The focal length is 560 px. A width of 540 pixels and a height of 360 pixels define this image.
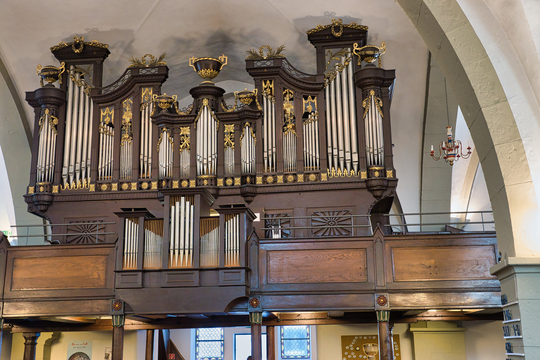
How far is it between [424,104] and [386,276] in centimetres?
582

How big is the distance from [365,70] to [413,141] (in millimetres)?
3546

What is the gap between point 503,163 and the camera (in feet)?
15.5

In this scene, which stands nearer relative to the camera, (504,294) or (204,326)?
(504,294)

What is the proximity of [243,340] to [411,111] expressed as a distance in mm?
7845

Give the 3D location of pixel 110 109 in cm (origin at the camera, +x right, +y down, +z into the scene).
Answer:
(-350, -155, 1218)

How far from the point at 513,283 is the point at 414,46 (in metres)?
8.90

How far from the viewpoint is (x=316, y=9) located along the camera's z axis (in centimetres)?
1255

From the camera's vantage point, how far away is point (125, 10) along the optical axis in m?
12.6

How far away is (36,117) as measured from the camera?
12.1m

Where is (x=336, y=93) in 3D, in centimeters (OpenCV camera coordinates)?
(138, -180, 1155)

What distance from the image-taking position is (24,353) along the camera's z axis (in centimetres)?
1156

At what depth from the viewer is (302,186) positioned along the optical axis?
35.7 feet

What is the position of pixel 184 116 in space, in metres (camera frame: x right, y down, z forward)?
(-1.78, -1.31, 11.55)

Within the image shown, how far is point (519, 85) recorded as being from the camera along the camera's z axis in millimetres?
4695

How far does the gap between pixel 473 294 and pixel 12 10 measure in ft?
35.3

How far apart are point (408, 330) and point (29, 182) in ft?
33.0

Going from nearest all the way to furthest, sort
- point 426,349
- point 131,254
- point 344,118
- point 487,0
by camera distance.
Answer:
point 487,0
point 131,254
point 344,118
point 426,349

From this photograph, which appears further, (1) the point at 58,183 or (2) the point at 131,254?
(1) the point at 58,183

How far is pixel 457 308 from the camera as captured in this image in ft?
29.7

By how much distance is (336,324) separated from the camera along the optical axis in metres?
13.7

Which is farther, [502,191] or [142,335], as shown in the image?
[142,335]

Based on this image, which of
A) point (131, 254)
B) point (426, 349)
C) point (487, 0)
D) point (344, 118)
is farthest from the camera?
point (426, 349)
